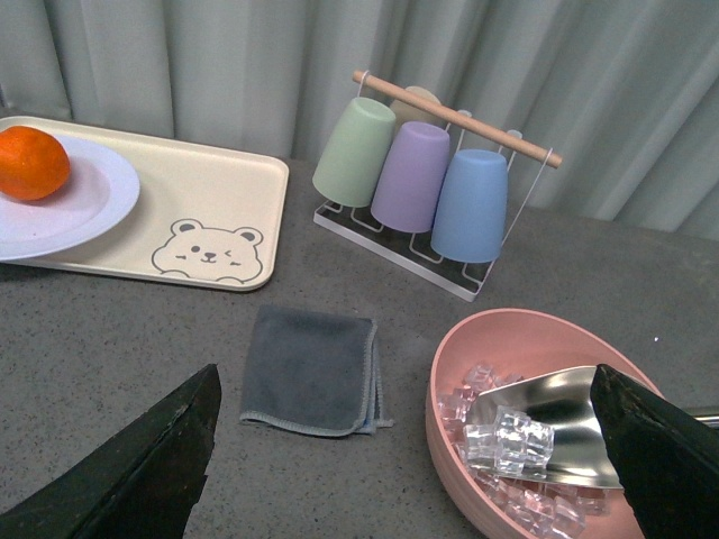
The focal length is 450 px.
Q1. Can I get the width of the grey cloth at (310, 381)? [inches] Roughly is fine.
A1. around 5 in

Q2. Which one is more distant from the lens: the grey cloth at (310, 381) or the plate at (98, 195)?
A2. the plate

